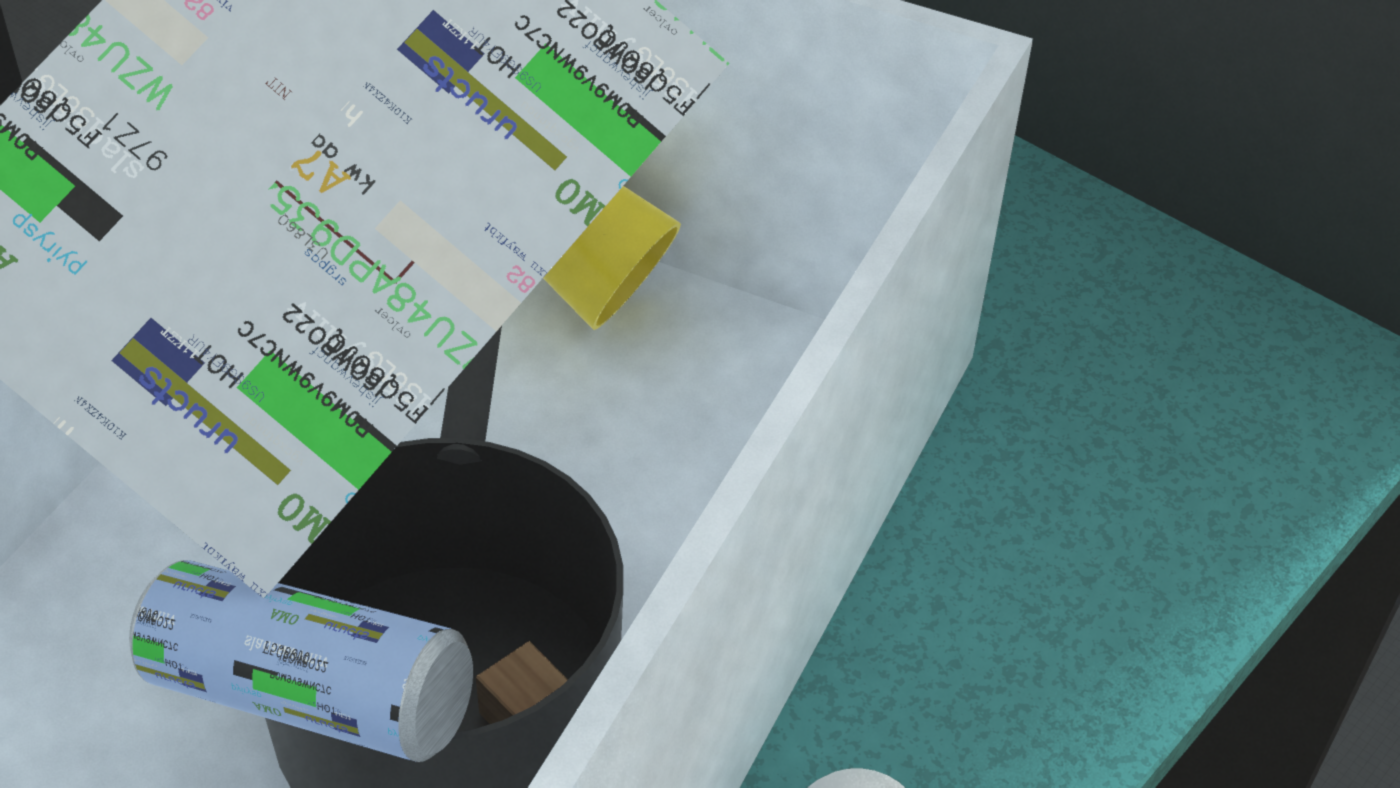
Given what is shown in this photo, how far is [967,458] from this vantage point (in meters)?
1.016

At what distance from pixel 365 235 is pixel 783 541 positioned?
0.214 meters

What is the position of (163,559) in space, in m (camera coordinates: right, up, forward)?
(-0.272, -0.084, 0.948)

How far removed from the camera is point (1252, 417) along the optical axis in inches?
41.09

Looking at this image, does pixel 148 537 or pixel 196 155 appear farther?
pixel 148 537

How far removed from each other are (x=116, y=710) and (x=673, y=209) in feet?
1.363

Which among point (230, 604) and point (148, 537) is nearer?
point (230, 604)

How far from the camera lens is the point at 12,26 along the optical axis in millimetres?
2646

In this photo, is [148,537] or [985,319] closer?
[148,537]

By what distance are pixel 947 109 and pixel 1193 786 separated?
2.396 feet

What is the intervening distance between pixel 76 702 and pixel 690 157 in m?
0.434

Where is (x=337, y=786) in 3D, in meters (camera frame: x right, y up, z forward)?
(-0.157, -0.170, 0.808)

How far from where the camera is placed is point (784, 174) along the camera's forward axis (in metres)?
1.025

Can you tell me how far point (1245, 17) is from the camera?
3.435ft

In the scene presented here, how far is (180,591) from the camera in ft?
2.472

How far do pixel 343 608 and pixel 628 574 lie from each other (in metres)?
0.233

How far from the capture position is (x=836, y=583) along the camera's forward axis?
919 millimetres

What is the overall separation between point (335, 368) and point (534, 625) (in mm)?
213

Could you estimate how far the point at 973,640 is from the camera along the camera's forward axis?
36.65 inches

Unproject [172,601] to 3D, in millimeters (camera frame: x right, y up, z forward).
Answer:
(-212, -83, 751)

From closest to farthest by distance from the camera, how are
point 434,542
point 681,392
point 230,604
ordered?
1. point 230,604
2. point 434,542
3. point 681,392

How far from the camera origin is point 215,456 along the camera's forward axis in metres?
0.750

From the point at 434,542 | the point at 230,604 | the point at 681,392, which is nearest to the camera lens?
the point at 230,604
